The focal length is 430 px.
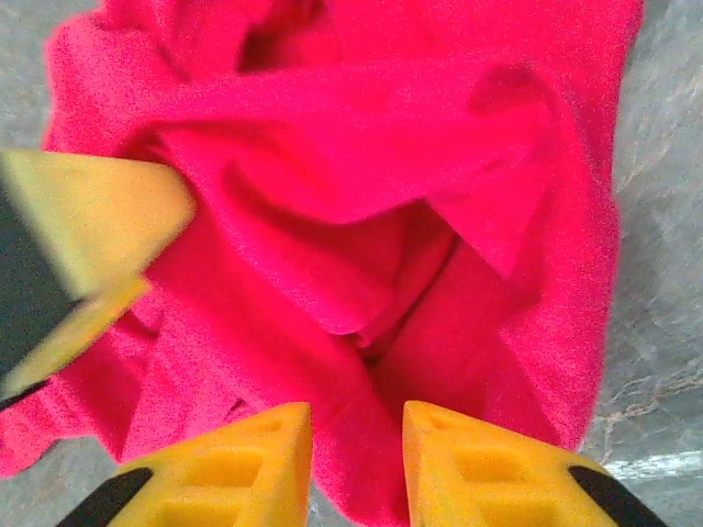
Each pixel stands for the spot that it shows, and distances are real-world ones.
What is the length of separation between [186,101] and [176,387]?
154 mm

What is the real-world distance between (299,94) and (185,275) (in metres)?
0.060

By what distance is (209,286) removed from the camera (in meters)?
0.124

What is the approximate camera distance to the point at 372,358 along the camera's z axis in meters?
0.163

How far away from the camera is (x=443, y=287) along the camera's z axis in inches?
6.27

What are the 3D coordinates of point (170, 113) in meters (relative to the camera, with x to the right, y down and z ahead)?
(-0.047, -0.037, 0.107)

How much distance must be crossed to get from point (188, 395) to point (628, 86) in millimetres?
221

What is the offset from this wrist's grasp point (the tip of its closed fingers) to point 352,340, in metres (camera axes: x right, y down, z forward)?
(-0.002, -0.008, 0.052)

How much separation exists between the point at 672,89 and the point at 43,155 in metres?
0.178

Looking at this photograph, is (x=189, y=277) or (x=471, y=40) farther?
(x=471, y=40)

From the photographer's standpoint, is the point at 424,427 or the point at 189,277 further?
the point at 189,277

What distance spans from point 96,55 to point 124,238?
0.138m

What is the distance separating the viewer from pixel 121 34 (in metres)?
0.181

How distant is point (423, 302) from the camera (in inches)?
6.33

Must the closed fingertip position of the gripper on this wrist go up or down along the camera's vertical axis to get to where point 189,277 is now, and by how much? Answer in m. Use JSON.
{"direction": "up", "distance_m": 0.030}

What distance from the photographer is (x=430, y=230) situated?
157mm

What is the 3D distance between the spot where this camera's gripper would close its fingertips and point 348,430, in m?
0.048

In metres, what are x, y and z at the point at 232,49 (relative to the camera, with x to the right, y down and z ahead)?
(-0.052, -0.089, 0.180)

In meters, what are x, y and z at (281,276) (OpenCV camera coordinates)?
(-0.020, 0.004, 0.117)

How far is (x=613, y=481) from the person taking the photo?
6.1 cm

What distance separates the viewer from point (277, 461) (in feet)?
0.217

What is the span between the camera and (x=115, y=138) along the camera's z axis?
4.57 inches

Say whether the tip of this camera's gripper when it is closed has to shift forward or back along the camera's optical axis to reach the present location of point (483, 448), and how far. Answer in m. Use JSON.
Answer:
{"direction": "back", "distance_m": 0.023}

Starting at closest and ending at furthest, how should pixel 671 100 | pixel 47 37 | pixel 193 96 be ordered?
pixel 193 96
pixel 671 100
pixel 47 37

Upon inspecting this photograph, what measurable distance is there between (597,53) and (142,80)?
0.169 m

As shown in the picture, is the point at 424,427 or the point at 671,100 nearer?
the point at 424,427

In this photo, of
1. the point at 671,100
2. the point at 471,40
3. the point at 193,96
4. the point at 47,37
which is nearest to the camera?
the point at 193,96
